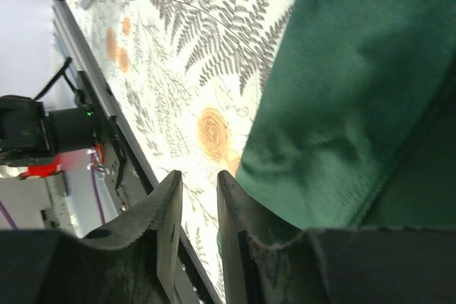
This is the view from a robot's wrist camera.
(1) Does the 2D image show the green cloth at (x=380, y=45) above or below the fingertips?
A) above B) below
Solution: A
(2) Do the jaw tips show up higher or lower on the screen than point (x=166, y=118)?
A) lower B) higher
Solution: A
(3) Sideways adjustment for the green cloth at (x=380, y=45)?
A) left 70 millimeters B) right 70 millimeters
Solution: B
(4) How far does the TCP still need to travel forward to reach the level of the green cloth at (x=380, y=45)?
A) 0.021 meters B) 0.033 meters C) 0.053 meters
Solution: A
